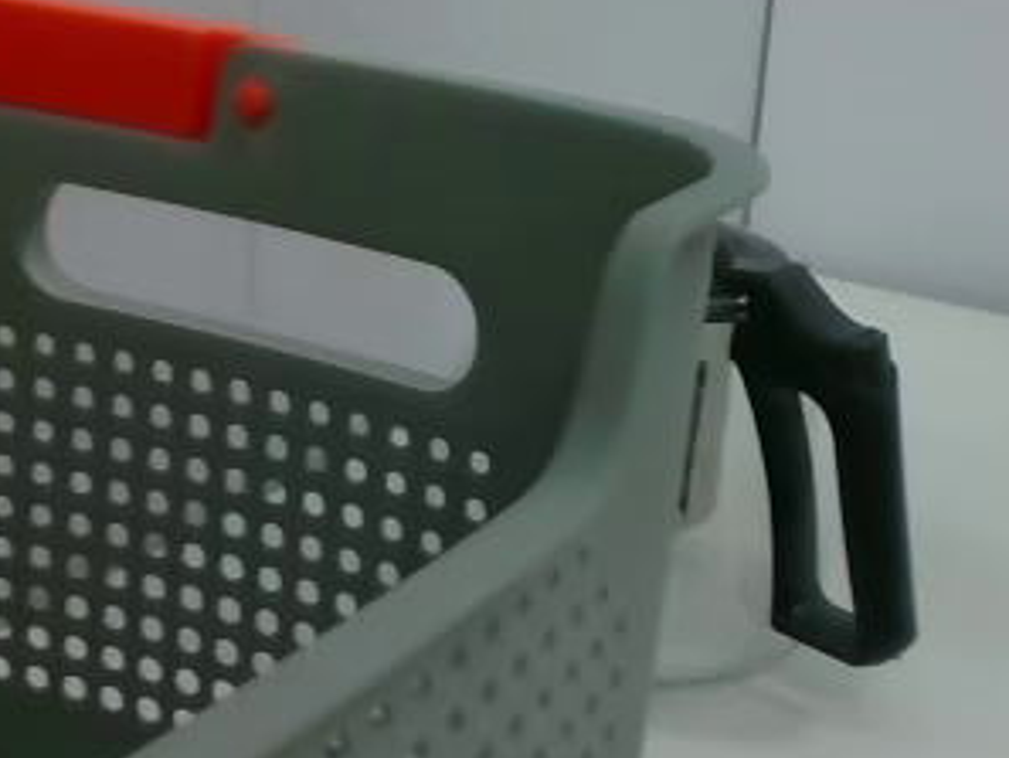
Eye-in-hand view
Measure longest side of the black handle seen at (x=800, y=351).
11 cm
